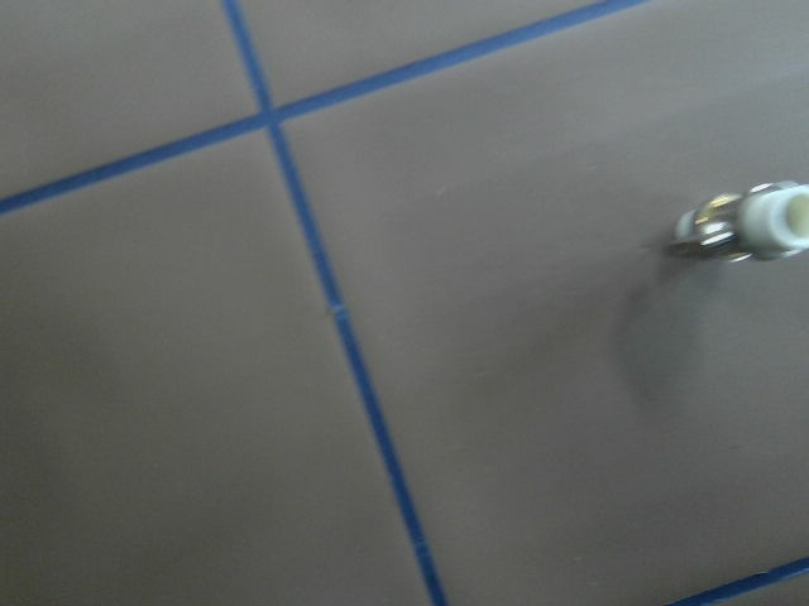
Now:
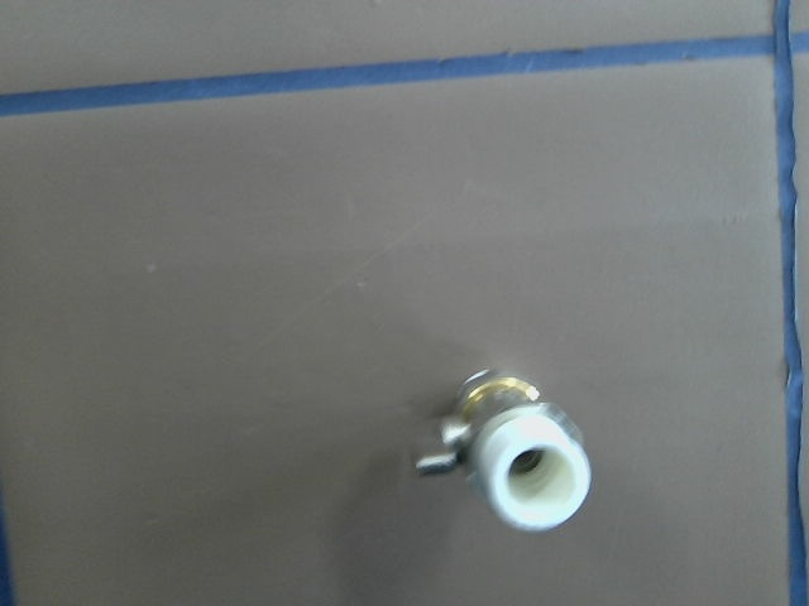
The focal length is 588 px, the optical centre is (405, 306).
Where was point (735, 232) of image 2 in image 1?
out of view
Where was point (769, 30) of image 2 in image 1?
out of view
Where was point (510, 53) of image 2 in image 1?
out of view
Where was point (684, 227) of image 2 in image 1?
out of view
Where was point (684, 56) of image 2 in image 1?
out of view
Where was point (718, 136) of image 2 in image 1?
out of view
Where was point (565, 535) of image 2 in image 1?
out of view
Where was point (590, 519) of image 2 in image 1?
out of view
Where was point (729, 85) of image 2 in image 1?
out of view
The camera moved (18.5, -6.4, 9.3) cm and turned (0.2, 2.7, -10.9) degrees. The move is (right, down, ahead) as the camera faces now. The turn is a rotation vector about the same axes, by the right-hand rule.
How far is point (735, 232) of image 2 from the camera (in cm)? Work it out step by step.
Match in image 1: out of view, so can't triangulate
Estimated depth ≈ 28.2 cm
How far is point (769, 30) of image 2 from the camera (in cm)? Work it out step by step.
Match in image 1: out of view, so can't triangulate
Estimated depth ≈ 27.7 cm
